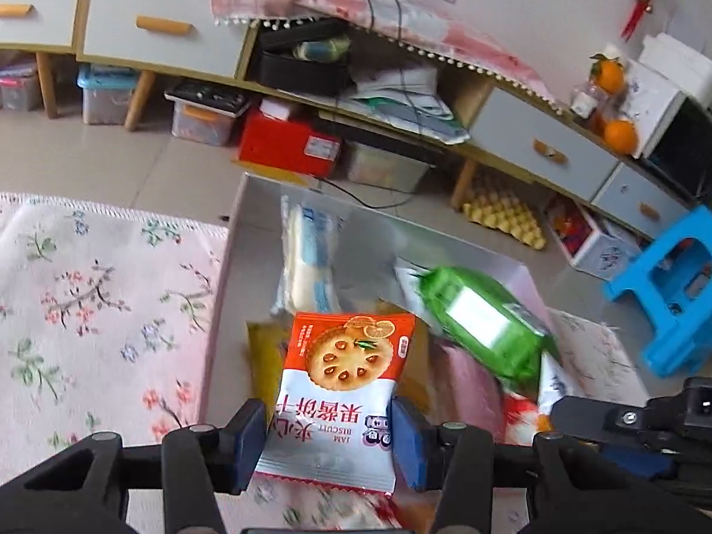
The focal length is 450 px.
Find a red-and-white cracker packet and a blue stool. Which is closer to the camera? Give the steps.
Red-and-white cracker packet: at (328, 434), depth ≈ 14.3 cm
Blue stool: at (689, 323), depth ≈ 94.1 cm
Comparison: 14.3 < 94.1
Answer: red-and-white cracker packet
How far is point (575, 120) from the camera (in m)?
0.95
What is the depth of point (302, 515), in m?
0.20
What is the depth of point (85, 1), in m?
0.66
